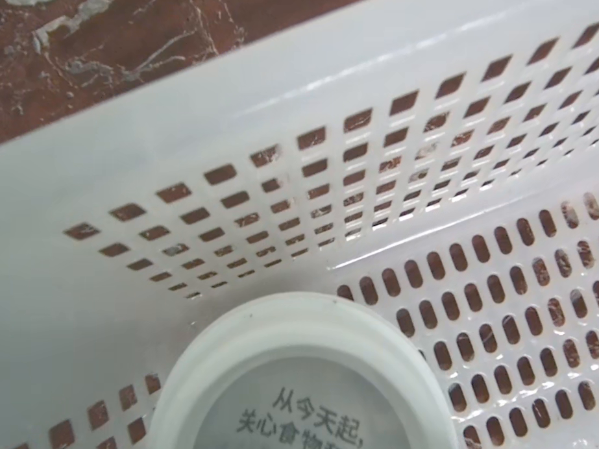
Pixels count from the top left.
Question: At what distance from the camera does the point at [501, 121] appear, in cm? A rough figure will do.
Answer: around 12 cm

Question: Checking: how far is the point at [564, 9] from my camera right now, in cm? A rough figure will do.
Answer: around 8 cm

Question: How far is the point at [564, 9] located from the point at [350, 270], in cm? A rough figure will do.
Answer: around 11 cm

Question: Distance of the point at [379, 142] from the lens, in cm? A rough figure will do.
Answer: around 10 cm

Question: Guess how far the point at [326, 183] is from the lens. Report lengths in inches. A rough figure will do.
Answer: around 5 in

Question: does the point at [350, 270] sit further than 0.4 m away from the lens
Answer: no

